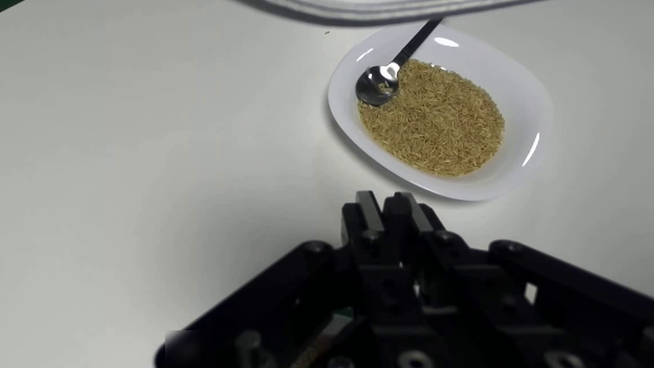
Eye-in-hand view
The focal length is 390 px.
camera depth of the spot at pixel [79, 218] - 32.1 cm
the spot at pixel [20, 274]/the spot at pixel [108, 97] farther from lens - the spot at pixel [108, 97]
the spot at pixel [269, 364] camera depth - 9.2 cm
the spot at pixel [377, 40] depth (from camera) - 43.4 cm
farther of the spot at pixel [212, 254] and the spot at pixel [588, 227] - the spot at pixel [588, 227]
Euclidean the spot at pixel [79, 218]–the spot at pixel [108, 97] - 13.4 cm
